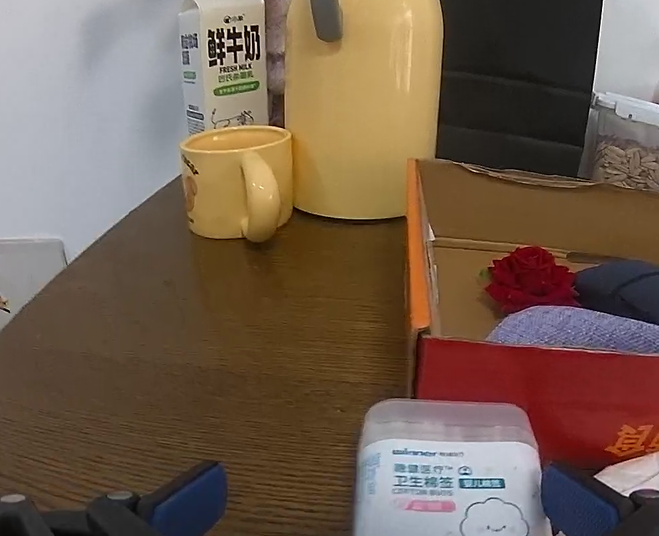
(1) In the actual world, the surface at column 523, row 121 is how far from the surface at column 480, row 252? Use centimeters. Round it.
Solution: The 3D distance between the surface at column 523, row 121 and the surface at column 480, row 252 comes to 21 centimeters.
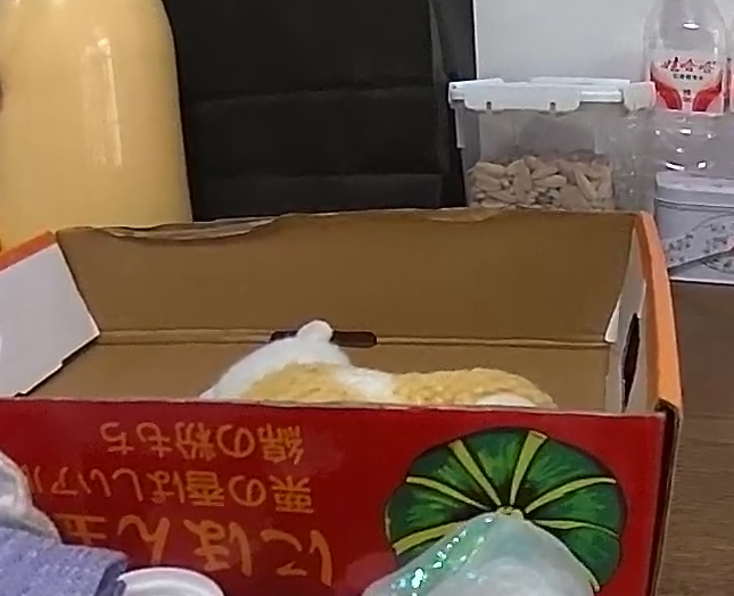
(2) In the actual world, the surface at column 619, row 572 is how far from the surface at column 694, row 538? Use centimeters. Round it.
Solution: The 3D distance between the surface at column 619, row 572 and the surface at column 694, row 538 comes to 7 centimeters.
